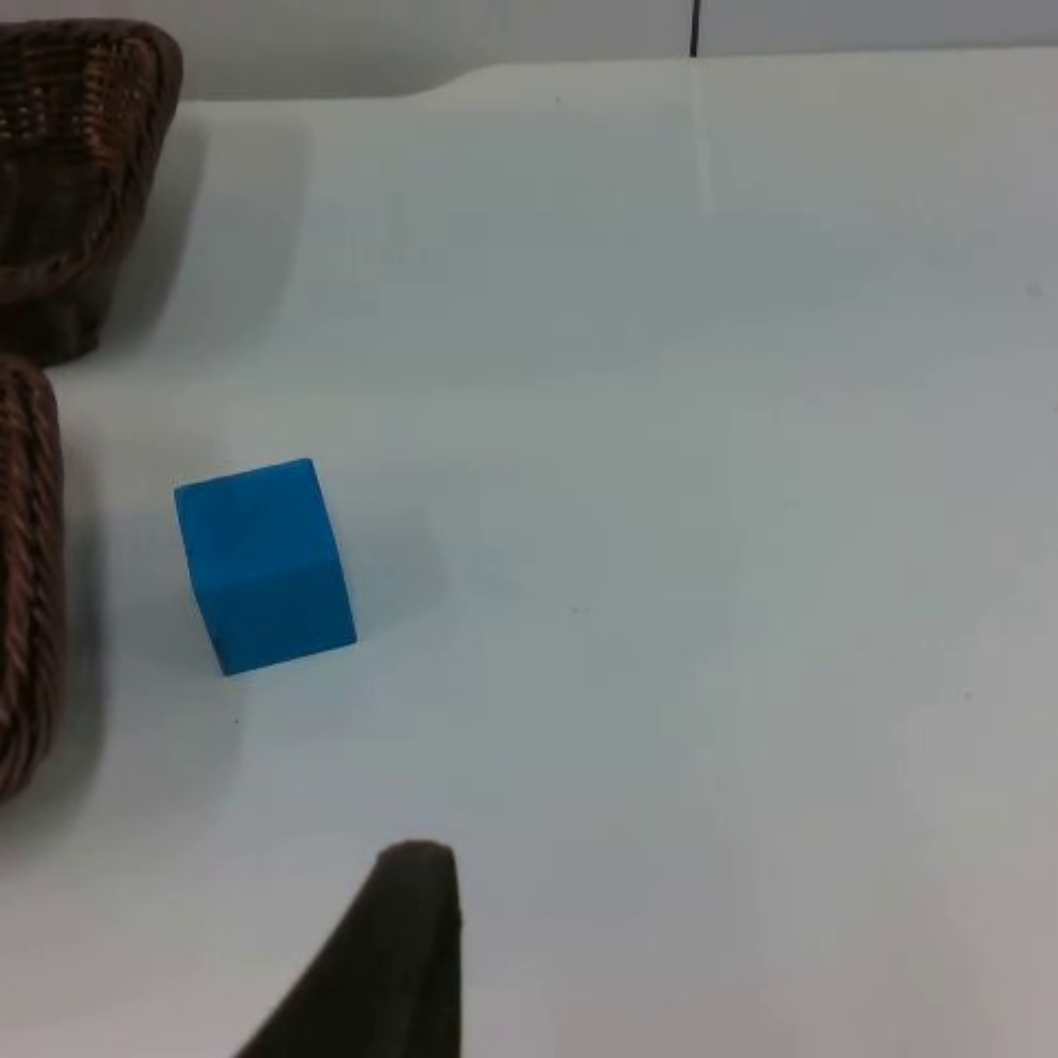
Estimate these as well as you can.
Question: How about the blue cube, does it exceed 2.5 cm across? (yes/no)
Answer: yes

